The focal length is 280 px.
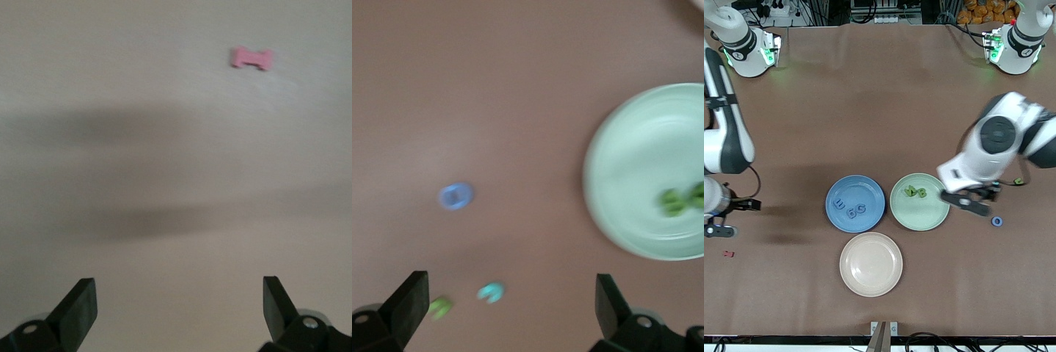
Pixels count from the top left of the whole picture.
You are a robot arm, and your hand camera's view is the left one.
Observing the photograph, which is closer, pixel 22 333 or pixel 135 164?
pixel 22 333

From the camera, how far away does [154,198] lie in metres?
0.282

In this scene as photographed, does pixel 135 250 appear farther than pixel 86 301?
Yes

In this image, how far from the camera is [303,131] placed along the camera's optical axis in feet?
0.856

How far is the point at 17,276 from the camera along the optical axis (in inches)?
12.10

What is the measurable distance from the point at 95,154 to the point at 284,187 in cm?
18.6

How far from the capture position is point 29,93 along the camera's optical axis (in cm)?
26.3

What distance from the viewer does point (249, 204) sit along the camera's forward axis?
28.1cm

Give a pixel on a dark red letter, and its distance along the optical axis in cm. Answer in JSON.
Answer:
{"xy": [251, 57], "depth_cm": 24.7}

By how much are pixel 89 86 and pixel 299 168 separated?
21.0 cm

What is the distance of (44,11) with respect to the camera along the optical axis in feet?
0.808

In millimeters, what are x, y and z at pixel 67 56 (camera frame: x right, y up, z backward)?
(-94, 104, -254)

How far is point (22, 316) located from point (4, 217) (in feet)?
0.376

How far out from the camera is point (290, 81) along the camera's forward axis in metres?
0.251

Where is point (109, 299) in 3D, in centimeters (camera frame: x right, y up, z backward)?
(-7.1, -13.4, -31.2)

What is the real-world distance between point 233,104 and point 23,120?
19.3 centimetres

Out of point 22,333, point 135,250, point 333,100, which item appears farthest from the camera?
point 135,250

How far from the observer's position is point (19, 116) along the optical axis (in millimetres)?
268
